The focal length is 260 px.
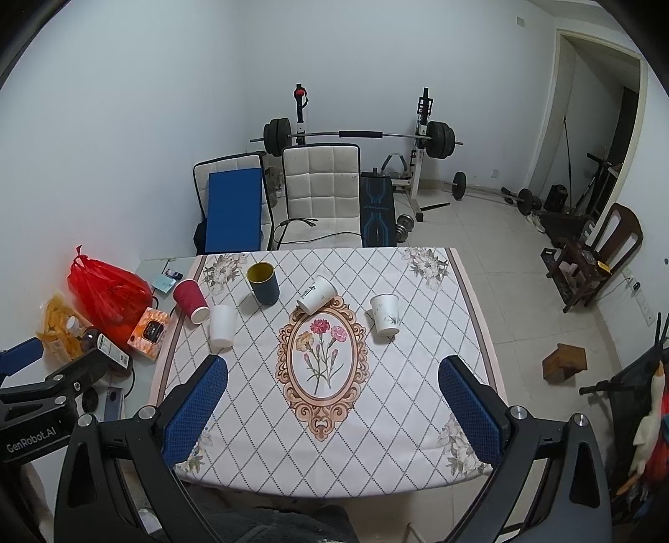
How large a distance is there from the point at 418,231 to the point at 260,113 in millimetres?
1778

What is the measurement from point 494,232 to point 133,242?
105.63 inches

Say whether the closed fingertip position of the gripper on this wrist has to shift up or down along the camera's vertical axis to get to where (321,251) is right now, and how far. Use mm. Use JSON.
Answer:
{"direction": "up", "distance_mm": 134}

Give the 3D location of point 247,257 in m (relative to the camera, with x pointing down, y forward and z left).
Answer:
(-0.080, 0.797, 0.278)

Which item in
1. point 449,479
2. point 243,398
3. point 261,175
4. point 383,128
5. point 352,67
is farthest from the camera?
point 383,128

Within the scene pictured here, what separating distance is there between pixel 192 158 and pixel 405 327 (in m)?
1.354

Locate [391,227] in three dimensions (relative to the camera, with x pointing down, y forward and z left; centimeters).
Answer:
(-39.9, 180.0, -43.5)

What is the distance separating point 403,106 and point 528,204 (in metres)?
1.787

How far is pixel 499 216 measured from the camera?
7.316 ft

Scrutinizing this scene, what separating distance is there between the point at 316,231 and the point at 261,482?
118.3 cm

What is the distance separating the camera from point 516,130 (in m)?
1.817

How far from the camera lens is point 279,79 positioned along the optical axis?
1645 mm

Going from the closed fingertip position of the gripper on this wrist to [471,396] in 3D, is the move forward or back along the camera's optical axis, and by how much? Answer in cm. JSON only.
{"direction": "back", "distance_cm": 5.3}

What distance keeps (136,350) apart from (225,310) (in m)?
0.309

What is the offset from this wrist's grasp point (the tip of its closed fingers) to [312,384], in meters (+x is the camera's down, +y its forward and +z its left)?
(0.190, 0.403, 0.047)

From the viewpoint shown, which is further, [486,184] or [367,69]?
[486,184]

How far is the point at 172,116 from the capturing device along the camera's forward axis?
85.0 centimetres

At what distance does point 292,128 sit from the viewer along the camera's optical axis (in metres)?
1.947

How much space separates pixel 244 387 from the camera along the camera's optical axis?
52.5 cm

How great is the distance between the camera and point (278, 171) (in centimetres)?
210.9

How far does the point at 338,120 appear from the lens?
6.493ft

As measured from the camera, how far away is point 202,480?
368 mm

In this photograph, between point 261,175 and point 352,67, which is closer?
point 261,175

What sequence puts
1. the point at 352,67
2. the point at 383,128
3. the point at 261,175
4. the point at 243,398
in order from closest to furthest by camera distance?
1. the point at 243,398
2. the point at 261,175
3. the point at 352,67
4. the point at 383,128

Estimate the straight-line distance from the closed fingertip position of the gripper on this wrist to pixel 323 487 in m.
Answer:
0.446

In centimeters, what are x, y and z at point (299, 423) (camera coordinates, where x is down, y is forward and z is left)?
(29.9, 47.3, 7.1)

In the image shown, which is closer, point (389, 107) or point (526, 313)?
point (526, 313)
